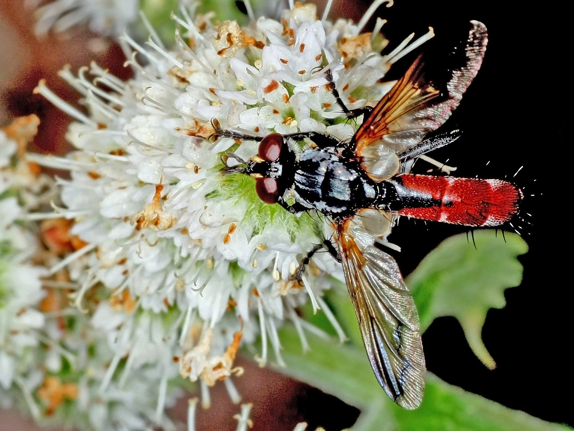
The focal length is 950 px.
As far as I can tell, pixel (252, 236) is 35 mm from the camera.
The scene depth at the tachinid fly is 35 mm.
Looking through the camera, pixel (365, 72) is about 36 mm away.
Taking depth into account, the tachinid fly near (379, 199) and pixel (116, 253) are 11 mm apart.
The depth of pixel (116, 253) is 39 mm.
The camera sees pixel (395, 343) at a depth of 33 mm.
The straight-line distance between pixel (395, 343) and pixel (252, 236) is 7 mm.
